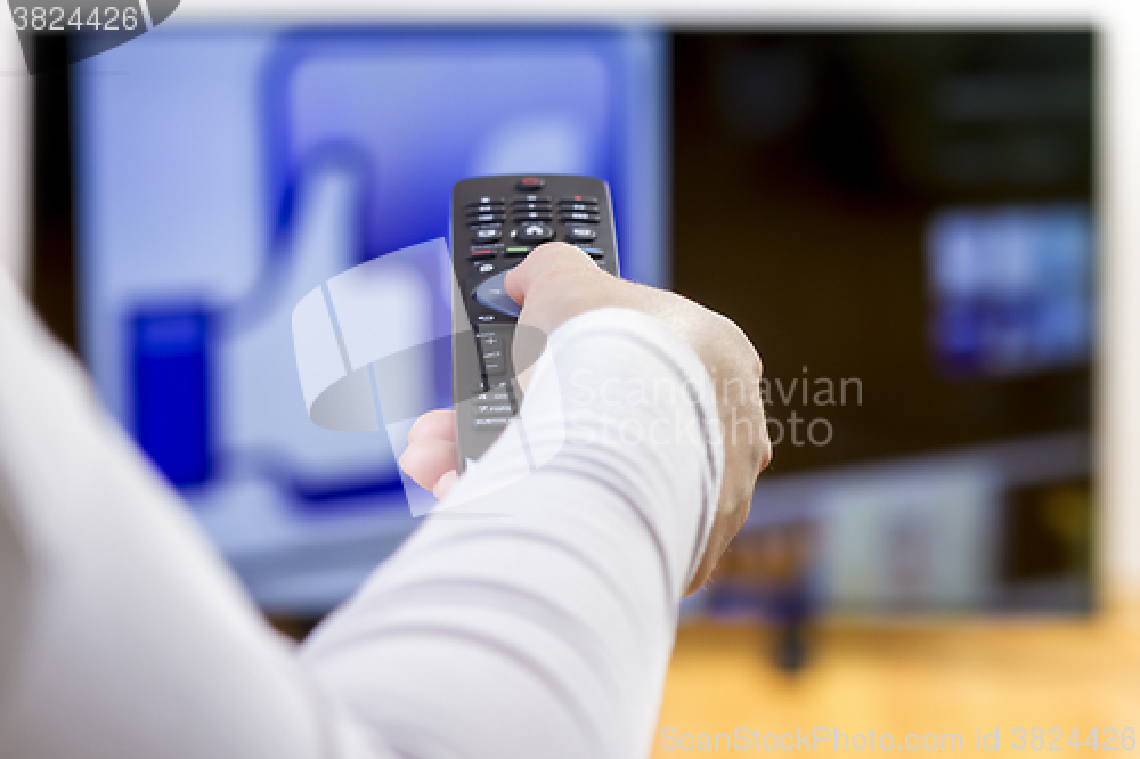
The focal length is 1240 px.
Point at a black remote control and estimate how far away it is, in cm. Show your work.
Position in the image: (484, 290)
Endpoints: (459, 468), (546, 174)
Size in pixels = sqrt((546 - 459)^2 + (468 - 174)^2) = 307 px
True size: about 10.5 cm
Distance = focal length * true size / size in pixels = 1240 * 10.5 / 307 = 42.4 cm
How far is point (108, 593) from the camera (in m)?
0.275
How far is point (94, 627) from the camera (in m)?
0.274
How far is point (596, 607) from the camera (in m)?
0.296
